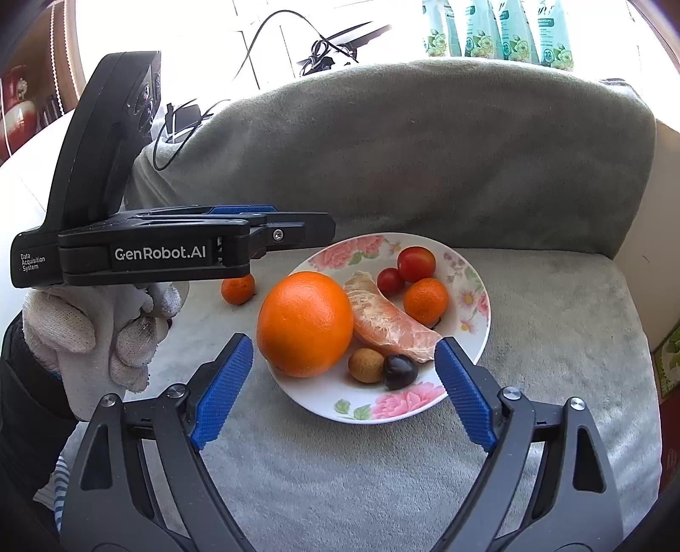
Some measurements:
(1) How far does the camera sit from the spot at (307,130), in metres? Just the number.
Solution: 0.218
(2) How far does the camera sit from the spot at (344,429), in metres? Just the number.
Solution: 0.156
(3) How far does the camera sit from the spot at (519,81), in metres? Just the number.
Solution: 0.130
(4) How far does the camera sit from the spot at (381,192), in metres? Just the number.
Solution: 0.253
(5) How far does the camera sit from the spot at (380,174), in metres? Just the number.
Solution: 0.238
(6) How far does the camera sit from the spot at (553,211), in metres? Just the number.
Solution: 0.191
